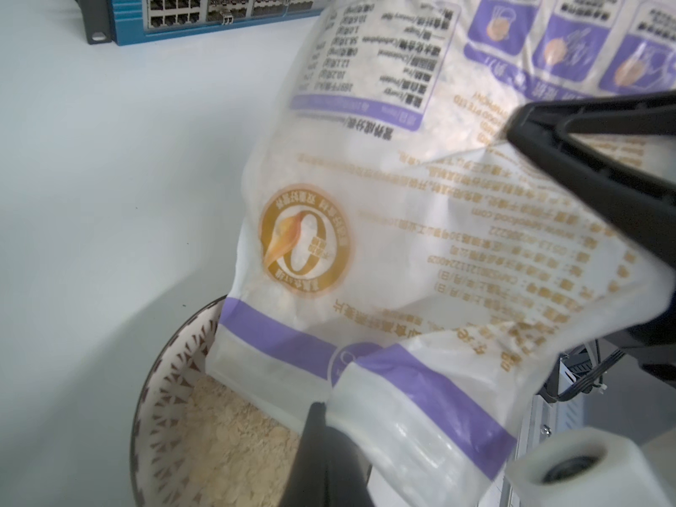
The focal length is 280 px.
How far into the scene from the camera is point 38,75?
19.7 cm

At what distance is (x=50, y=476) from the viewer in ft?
0.412

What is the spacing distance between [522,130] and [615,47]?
1.47 inches

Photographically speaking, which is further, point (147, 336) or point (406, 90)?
point (147, 336)

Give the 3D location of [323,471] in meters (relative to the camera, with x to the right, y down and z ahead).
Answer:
(-0.004, 0.047, 0.066)

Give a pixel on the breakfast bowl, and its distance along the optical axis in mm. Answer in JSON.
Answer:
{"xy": [164, 394], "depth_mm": 122}

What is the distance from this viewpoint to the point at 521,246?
93 mm

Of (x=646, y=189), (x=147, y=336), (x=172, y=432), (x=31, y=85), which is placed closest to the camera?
(x=646, y=189)

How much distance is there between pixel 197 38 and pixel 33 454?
1.137ft

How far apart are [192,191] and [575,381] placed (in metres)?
0.455

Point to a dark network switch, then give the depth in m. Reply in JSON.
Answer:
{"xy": [203, 17], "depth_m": 0.289}

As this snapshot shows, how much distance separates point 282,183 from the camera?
4.59 inches

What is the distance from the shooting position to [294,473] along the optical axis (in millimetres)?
65

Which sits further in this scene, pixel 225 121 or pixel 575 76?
pixel 225 121

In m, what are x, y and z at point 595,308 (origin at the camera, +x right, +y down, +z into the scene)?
(0.074, 0.015, 0.087)

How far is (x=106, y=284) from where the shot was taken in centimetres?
16.6

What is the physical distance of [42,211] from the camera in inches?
6.48

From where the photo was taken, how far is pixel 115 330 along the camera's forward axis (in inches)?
6.27

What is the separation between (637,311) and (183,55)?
36.5 centimetres
